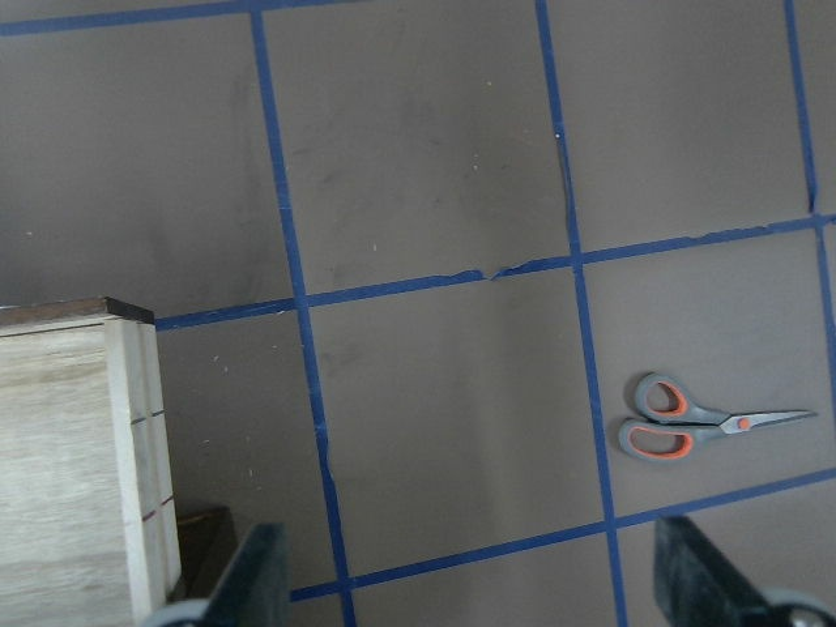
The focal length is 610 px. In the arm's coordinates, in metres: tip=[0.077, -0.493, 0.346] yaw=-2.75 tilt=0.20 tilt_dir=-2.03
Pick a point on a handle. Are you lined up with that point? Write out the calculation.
Handle: at (689, 436)
Where the gripper would land: (376, 397)
Offset right in the picture ≈ 0.277 m
Offset up in the picture ≈ -0.045 m
Picture right, in the arm's axes = (cos(yaw), sin(yaw)) = (cos(-2.75), sin(-2.75)) = (-0.924, -0.382)
Picture up, in the arm's axes = (-sin(yaw), cos(yaw)) = (0.382, -0.924)
Move = offset right * picture right + offset up * picture up = 0.277 * (-0.924, -0.382) + (-0.045) * (0.382, -0.924) = (-0.273, -0.064) m
Target = tip + move = (0.077, -0.493) + (-0.273, -0.064) = (-0.196, -0.557) m
Distance to move = sqrt((-0.273)^2 + (-0.064)^2) = 0.280 m
Lined up (within 0.02 m)? 0.280 >= 0.02, so no
